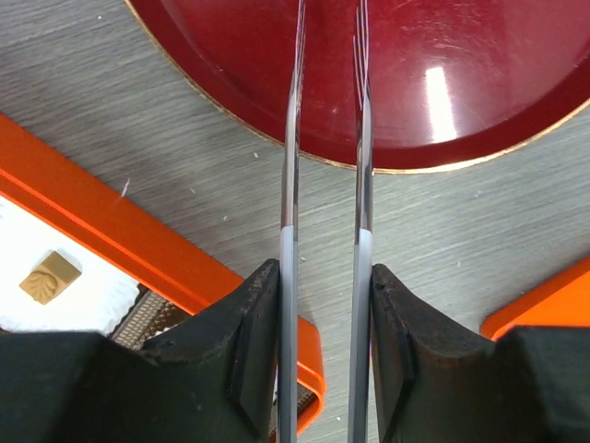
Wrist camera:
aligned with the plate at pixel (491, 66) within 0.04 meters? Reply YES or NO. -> NO
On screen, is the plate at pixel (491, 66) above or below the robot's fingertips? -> above
